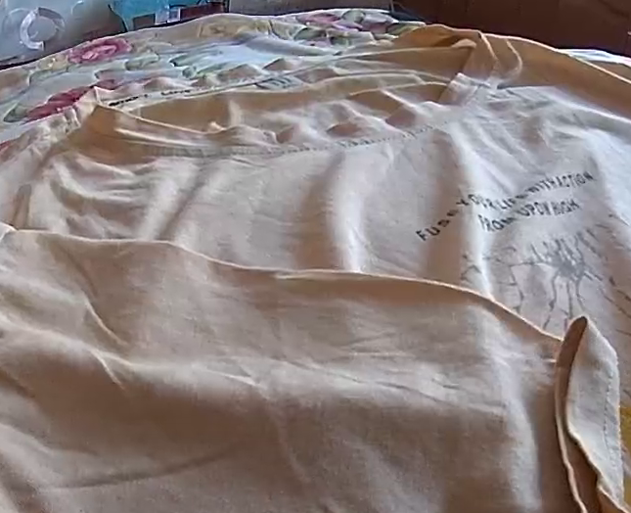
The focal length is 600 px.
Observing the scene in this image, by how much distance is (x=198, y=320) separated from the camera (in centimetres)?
17.3

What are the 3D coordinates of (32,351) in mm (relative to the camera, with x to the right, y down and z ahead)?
(-80, 24, 157)

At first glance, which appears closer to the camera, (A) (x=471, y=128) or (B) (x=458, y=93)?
(A) (x=471, y=128)

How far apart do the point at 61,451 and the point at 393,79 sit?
26.1 centimetres

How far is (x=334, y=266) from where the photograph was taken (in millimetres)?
191

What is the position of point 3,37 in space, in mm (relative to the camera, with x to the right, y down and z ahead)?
(-954, -755, 1661)

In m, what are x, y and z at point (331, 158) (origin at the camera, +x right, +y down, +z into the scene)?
(0.006, -0.042, 0.252)

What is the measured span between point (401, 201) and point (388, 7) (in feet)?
7.220

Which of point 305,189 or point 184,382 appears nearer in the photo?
point 184,382

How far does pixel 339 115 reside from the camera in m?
0.289

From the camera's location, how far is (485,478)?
12.7cm

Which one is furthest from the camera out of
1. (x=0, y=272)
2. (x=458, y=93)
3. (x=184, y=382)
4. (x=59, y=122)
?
(x=458, y=93)

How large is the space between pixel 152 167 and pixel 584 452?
0.196 metres

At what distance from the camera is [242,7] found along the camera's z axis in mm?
1956

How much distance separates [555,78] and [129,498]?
12.93 inches

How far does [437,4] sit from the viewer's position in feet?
6.436

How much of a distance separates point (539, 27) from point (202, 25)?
938 millimetres

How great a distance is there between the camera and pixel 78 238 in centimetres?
20.3

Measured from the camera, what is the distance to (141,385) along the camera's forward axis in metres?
0.148

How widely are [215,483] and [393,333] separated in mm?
67

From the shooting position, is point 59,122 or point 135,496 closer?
point 135,496

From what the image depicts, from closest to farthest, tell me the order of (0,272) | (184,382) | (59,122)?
(184,382) → (0,272) → (59,122)

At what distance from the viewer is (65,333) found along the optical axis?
0.546ft
